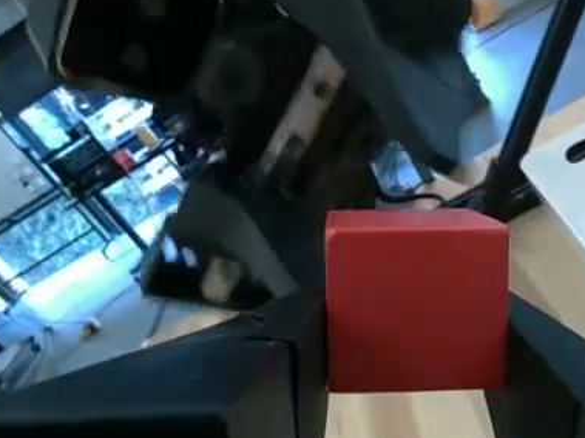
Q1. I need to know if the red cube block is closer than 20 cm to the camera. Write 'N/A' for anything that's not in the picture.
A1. Yes

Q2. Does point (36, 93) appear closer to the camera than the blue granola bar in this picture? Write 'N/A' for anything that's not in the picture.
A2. N/A

